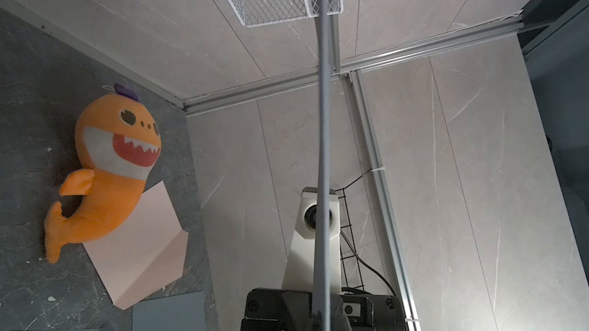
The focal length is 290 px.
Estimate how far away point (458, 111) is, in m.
0.791
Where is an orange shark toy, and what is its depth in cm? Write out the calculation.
Location: (113, 176)
Opposite edges: (73, 243), (136, 96)
Size in pixels = √((136 - 73)² + (243 - 96)²) = 160 px
Physical size ≈ 21.3 cm
Depth = focal length × physical size / size in pixels = 290 × 21.3 / 160 = 38.6 cm
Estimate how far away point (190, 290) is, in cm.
61.9
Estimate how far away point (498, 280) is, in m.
0.745
